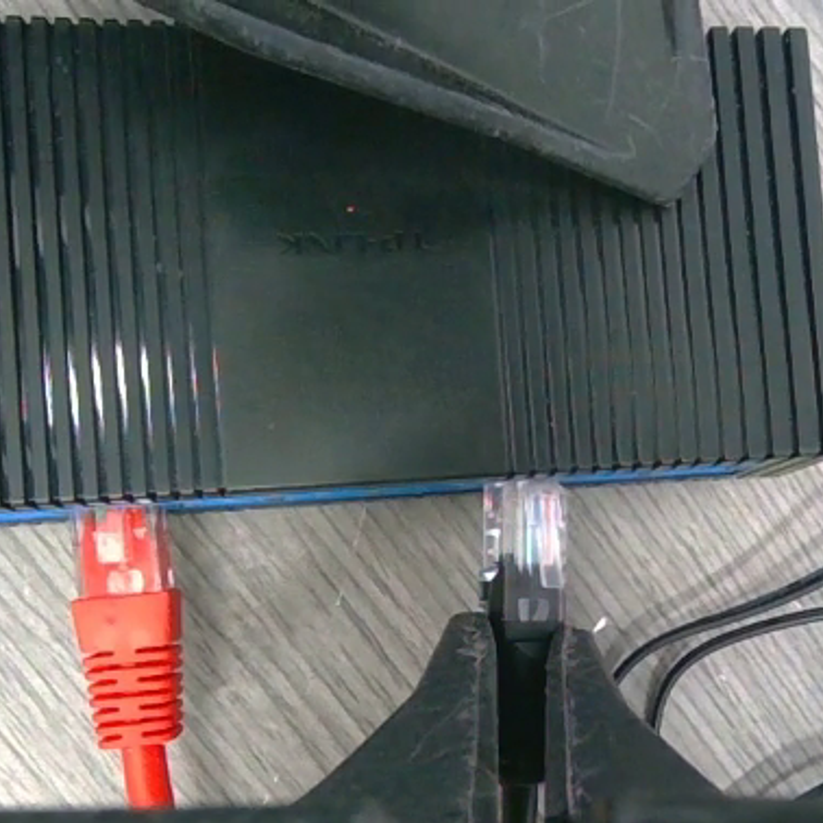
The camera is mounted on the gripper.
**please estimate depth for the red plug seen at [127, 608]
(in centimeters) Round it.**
Close to 14 cm.

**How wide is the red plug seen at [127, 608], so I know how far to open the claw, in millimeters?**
I'd put it at 14 mm.

